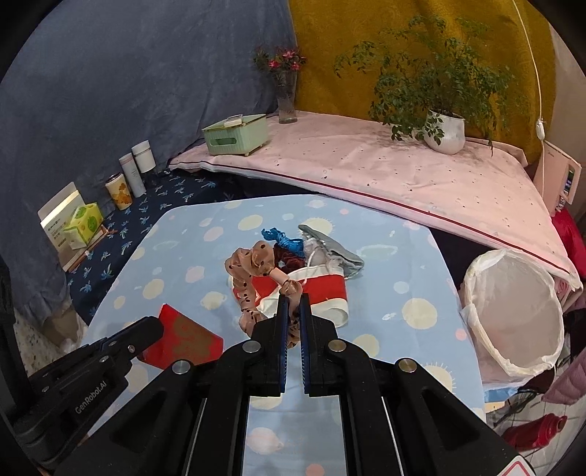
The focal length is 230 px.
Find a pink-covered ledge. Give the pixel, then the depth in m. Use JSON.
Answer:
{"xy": [366, 165], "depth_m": 0.540}

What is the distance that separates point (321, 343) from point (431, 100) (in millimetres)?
853

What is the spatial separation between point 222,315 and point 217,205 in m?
0.337

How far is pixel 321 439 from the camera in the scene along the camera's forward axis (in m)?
0.176

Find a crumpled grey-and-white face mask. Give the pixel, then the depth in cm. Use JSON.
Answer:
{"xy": [329, 253], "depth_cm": 29.1}

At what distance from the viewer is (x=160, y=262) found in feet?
1.383

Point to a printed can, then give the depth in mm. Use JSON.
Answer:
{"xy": [119, 190], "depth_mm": 663}

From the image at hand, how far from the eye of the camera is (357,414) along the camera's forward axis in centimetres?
4.7

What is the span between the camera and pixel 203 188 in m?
0.717

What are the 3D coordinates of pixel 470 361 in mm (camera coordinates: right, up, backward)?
(228, -149, -198)

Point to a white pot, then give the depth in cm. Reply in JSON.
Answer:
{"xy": [447, 130], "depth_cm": 53.1}

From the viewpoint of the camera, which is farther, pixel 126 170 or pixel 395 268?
pixel 126 170

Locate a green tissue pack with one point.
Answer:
(86, 220)

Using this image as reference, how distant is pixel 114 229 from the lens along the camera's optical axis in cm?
60.9

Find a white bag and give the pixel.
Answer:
[512,311]

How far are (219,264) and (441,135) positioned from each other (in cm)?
73.3

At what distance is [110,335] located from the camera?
291 mm

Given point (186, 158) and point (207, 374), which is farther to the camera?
point (186, 158)

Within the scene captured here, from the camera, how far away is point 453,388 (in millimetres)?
182

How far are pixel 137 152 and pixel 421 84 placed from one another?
1082 mm

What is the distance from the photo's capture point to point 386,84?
494mm

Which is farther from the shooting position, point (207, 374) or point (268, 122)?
point (268, 122)

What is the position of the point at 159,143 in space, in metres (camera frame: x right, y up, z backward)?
(-0.585, 0.448, -0.788)
